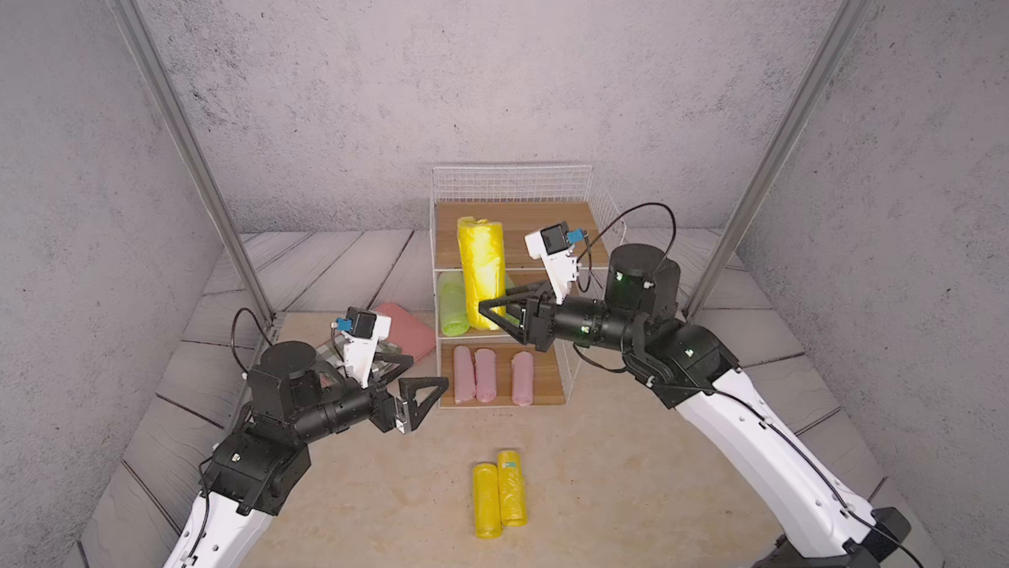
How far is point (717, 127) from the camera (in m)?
0.90
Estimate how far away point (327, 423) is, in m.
0.52
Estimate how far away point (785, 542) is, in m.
0.48
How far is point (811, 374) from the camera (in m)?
0.86
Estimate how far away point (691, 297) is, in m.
1.23
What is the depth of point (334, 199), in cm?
102.5
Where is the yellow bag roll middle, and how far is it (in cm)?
(486, 499), 85.6 cm
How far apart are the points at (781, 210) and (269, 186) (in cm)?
109.4
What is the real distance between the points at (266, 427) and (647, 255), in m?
0.45
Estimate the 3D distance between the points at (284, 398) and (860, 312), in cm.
90.9
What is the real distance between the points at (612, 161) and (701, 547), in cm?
79.1
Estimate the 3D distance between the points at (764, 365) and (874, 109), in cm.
50.4
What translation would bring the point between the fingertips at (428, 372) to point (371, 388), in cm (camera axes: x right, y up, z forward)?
-6.3, -1.4, -8.6
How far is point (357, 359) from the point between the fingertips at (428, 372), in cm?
11.6
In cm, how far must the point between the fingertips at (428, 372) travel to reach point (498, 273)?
16.5
